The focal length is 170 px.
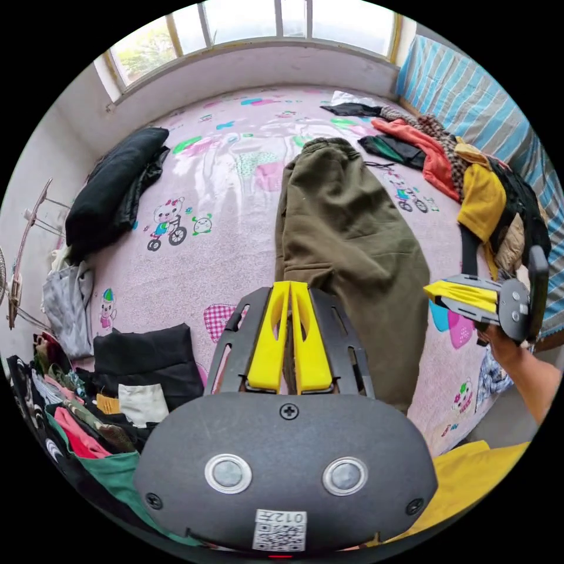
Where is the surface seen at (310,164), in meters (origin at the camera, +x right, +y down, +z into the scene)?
(0.055, -0.268, 0.298)

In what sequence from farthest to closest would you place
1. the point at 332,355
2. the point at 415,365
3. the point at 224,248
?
the point at 224,248 > the point at 415,365 > the point at 332,355

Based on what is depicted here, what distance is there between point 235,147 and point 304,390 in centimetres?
69.2

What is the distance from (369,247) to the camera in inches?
11.23

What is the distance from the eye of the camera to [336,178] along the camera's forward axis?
0.30m

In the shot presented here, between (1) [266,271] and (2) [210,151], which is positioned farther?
(2) [210,151]

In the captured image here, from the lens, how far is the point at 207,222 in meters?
0.37

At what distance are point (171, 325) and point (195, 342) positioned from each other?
0.07 m

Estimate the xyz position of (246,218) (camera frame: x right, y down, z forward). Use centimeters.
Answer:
(-9.1, -16.2, 36.2)

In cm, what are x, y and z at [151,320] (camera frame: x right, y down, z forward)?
(-31.6, 7.8, 31.1)

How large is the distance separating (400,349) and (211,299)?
14.93 inches

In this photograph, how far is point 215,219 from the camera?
0.37m

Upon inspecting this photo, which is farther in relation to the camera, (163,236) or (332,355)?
(163,236)

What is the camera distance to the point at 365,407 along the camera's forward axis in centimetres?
4.6

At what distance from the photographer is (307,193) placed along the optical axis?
304 millimetres

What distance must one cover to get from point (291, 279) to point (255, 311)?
0.576ft

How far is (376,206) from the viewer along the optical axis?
0.30 metres

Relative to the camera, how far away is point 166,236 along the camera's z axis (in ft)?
1.19

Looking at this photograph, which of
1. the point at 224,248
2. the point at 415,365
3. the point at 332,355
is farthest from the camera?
the point at 224,248

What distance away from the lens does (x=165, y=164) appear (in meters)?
0.45

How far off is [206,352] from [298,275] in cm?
23.5

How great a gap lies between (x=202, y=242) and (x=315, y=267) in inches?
10.66

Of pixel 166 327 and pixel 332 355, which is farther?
pixel 166 327
